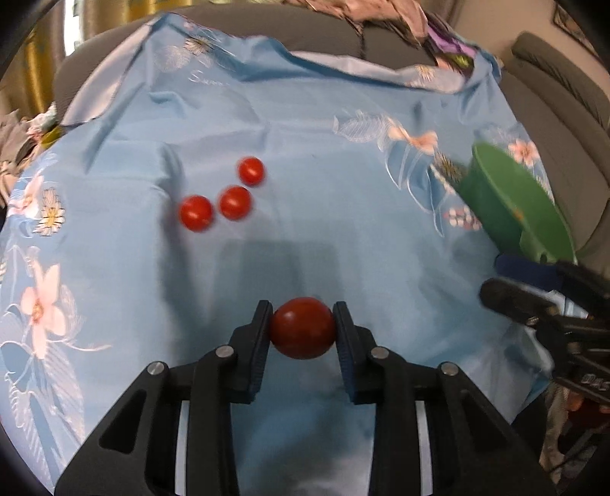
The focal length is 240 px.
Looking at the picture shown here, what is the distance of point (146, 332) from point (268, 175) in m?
0.177

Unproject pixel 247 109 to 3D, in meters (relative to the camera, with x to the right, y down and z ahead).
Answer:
(-0.073, -0.177, 0.256)

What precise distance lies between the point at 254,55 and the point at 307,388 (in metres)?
0.515

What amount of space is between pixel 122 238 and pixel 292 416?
0.177 m

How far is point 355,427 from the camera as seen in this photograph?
0.093 meters

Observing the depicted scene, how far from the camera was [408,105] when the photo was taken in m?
0.420

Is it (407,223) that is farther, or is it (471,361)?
(407,223)

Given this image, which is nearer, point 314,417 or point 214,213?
point 314,417

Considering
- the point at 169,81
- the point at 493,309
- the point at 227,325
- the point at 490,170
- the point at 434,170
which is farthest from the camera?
the point at 169,81

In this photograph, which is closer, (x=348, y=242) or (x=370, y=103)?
(x=348, y=242)

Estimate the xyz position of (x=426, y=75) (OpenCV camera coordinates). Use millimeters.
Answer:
(324, -464, 435)

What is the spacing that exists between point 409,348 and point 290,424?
97 mm

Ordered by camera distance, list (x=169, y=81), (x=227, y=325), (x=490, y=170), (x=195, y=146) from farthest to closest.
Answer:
(x=169, y=81) > (x=490, y=170) > (x=195, y=146) > (x=227, y=325)

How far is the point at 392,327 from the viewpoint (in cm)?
15.5

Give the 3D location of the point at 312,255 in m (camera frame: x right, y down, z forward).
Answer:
(0.006, 0.006, 0.181)

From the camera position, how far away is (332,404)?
0.386 ft

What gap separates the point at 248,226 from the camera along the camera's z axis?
18.6cm

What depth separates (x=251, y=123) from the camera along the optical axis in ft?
0.716

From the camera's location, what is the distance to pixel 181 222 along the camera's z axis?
6.39 inches

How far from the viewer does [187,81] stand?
0.321m

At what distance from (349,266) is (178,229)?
0.136 m

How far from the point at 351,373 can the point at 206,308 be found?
0.354ft

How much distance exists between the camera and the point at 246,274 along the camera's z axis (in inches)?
6.39
